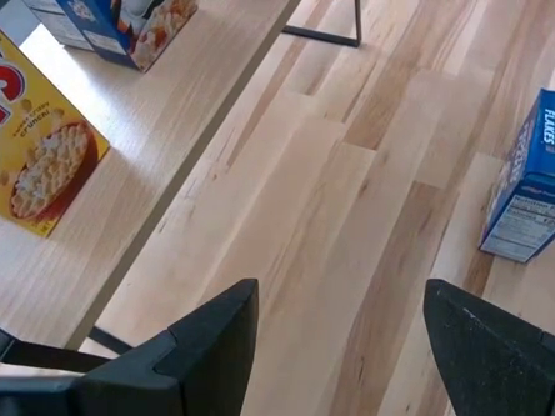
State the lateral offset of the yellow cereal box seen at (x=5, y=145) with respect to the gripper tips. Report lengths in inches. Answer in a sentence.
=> The left/right gap between the gripper fingers and the yellow cereal box seen at (x=5, y=145) measures 6.4 in to the left.
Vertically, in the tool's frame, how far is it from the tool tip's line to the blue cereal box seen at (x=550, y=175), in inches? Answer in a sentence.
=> The up/down move of the end effector in its own frame that lines it up with the blue cereal box seen at (x=550, y=175) is 0.2 in up.
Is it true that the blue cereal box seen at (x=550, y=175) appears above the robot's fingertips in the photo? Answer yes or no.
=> Yes.
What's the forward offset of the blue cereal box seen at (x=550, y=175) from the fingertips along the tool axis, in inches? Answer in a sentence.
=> Along the tool axis, the blue cereal box seen at (x=550, y=175) sits beyond the tool tip by 5.3 in.
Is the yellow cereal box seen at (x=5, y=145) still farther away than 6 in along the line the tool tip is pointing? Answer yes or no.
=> No.
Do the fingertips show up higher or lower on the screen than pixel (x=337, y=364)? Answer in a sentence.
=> In the photo, the fingertips appear higher than pixel (x=337, y=364).
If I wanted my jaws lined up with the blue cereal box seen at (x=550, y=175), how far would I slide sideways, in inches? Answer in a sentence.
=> Laterally, the blue cereal box seen at (x=550, y=175) lies away from the gripper tips by 5.1 in to the right.
